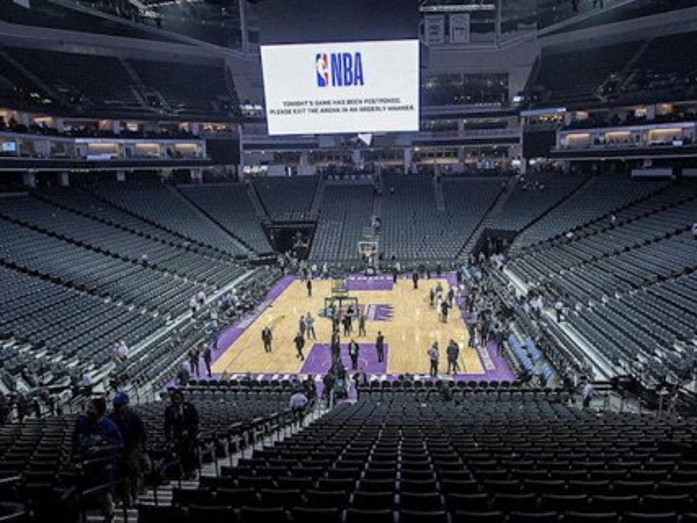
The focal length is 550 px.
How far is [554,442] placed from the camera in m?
9.14

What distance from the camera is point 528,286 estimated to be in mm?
31068

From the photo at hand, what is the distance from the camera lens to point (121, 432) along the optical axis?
668 cm

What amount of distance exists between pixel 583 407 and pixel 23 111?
129 ft

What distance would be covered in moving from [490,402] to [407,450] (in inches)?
341

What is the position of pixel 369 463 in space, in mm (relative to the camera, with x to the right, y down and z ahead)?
(292, 2735, 7471)

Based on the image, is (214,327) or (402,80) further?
(402,80)

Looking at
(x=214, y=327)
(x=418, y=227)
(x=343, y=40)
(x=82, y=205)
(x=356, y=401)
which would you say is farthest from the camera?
(x=418, y=227)

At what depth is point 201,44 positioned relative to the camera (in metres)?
51.3

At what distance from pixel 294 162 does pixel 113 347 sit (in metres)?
40.1

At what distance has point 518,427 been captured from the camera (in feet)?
36.0

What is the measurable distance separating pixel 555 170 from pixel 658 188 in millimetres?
13394

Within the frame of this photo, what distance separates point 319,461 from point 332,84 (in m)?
30.5

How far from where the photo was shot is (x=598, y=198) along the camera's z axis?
41399mm

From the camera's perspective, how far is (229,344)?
26.5 meters

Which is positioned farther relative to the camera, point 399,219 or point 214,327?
point 399,219

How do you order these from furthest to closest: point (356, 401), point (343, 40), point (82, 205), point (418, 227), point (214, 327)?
point (418, 227) > point (82, 205) > point (343, 40) > point (214, 327) > point (356, 401)

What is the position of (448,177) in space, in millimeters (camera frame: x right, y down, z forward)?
(9824, -8273, 54127)

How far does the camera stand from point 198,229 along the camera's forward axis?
43644mm

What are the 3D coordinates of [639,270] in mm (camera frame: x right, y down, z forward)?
(14030, 431, 26287)

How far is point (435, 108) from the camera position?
5542 cm

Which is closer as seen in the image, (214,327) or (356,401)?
(356,401)

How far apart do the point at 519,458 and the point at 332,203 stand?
146 ft
